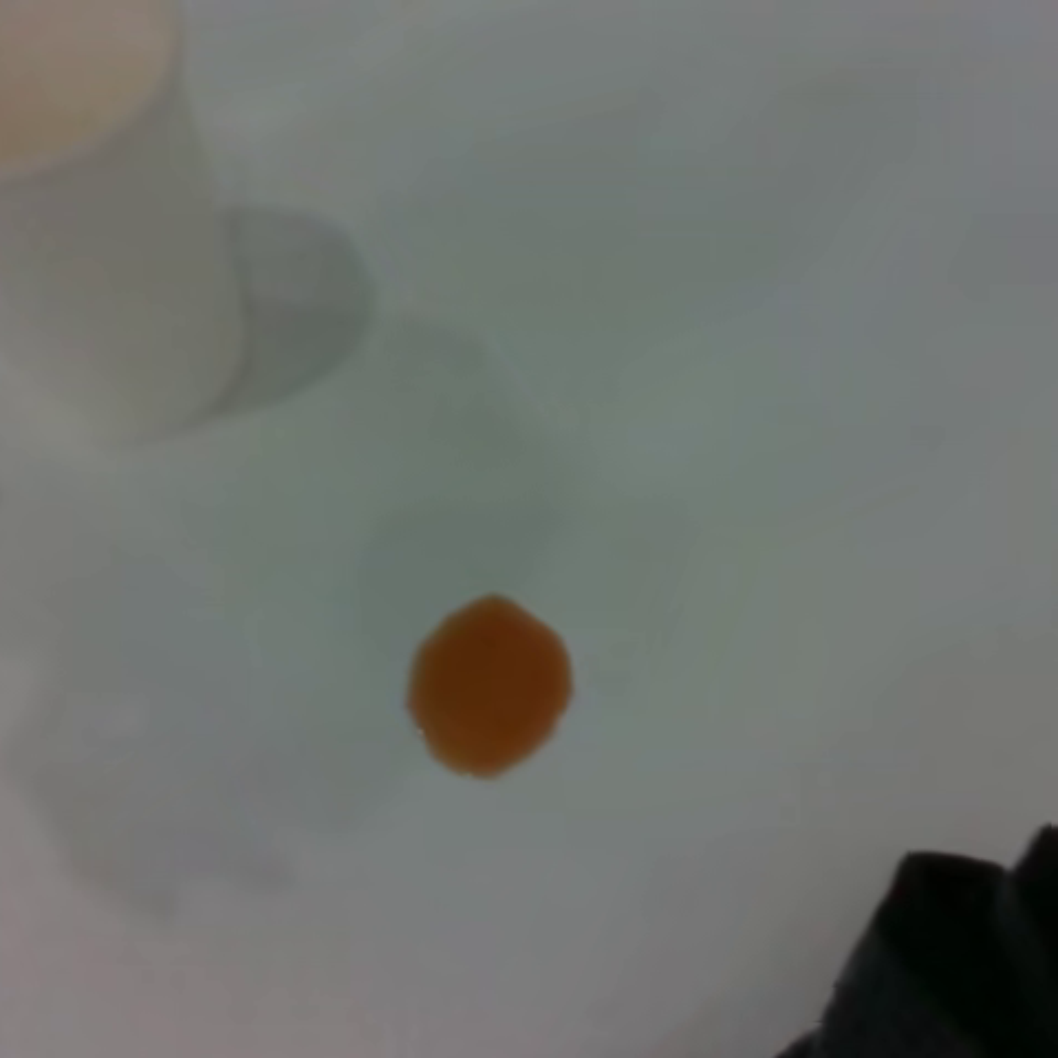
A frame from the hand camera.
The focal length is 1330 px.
<question>Turning the photo upside down by flipping it top to bottom, on which side would the cup appear, left or right?
A. left B. right</question>
<answer>A.</answer>
<question>If the items were listed from top to bottom as they appear in the image, would the cup come before the stain?
A. yes B. no</question>
<answer>A.</answer>
<question>If this picture were rotated 180 degrees, would the stain end up to the left or right of the cup?
A. right B. left</question>
<answer>B.</answer>
